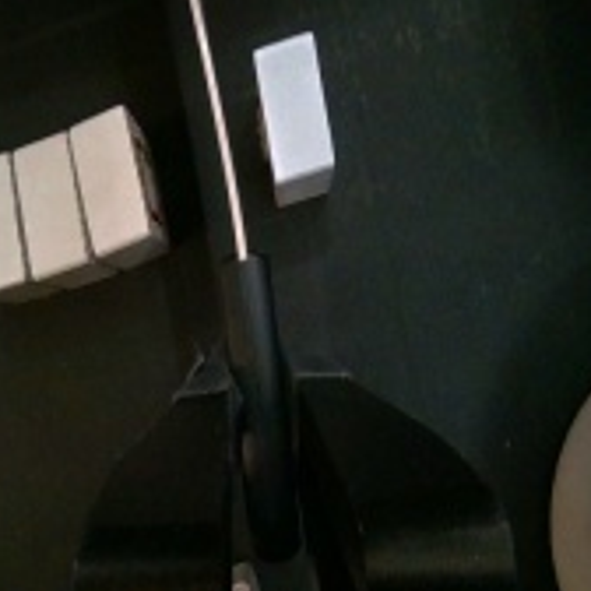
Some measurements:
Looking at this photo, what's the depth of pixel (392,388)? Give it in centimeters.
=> 23.5
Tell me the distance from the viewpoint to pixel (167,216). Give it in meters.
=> 0.238
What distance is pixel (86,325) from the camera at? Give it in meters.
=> 0.234
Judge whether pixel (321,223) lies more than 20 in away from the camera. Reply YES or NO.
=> NO
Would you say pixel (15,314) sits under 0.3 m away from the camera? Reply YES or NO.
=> YES
